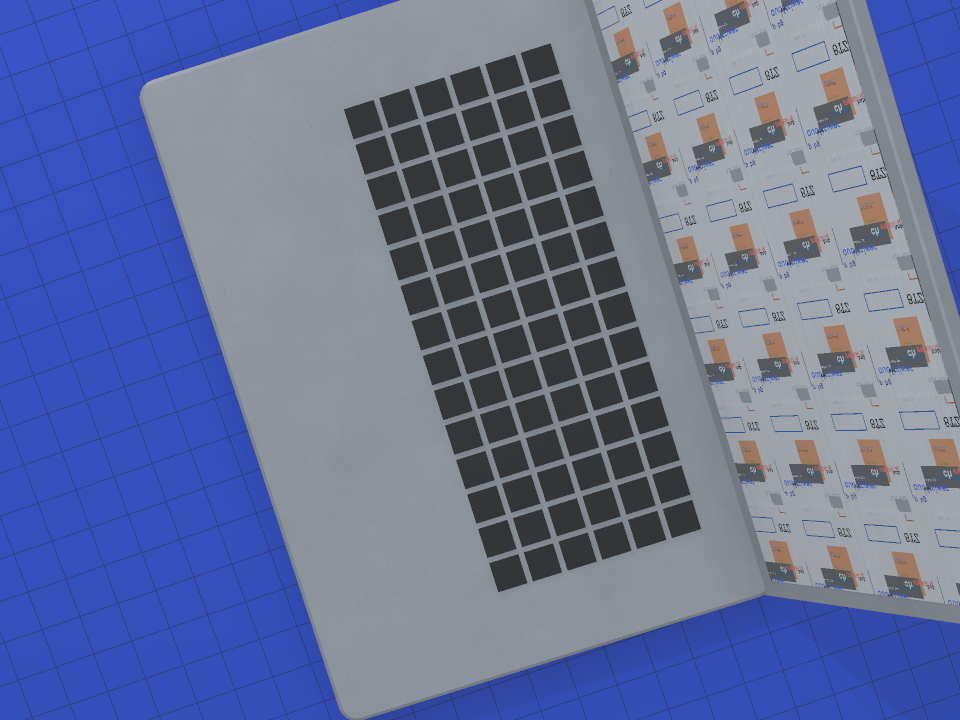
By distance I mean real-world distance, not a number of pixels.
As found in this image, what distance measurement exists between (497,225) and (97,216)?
0.687 ft

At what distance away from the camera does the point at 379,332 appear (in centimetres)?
92.4

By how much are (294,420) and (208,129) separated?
15.6cm

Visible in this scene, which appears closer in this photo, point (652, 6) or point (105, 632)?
point (652, 6)

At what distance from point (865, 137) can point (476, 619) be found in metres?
0.344

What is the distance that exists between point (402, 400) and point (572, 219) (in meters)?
0.129

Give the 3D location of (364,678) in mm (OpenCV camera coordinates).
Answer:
(-61, 167, 938)

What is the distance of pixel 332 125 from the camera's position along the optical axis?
91.6 centimetres

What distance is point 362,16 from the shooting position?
2.990ft

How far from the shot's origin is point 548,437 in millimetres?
927

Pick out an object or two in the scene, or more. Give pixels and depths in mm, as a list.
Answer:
- laptop (573,323): 922 mm

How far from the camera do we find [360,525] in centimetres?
93.2

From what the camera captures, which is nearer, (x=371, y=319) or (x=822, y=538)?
(x=822, y=538)

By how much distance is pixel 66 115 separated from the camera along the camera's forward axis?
0.928 meters

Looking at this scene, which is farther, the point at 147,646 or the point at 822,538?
the point at 147,646

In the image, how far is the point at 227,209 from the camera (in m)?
0.919

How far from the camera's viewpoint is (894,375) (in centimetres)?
76.7

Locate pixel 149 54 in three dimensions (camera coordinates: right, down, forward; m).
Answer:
(-0.171, -0.158, 0.925)
